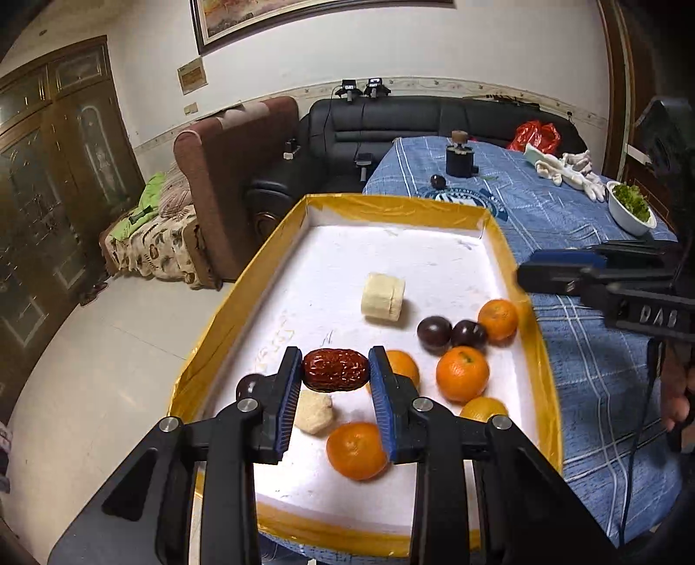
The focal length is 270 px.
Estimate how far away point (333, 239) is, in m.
0.312
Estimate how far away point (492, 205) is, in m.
0.364
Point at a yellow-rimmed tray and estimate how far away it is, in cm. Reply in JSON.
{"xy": [243, 278], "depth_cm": 21.2}
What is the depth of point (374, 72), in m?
1.313
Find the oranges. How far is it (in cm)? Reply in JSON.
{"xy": [461, 378], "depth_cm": 14.1}
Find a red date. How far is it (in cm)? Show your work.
Location: (335, 370)
Endpoints: (336, 348), (336, 392)
Size in the image = 392 - 348 = 44 px
True size ≈ 1.9 cm
Distance from the camera = focal length × true size / size in the image = 270 × 1.9 / 44 = 11.7 cm
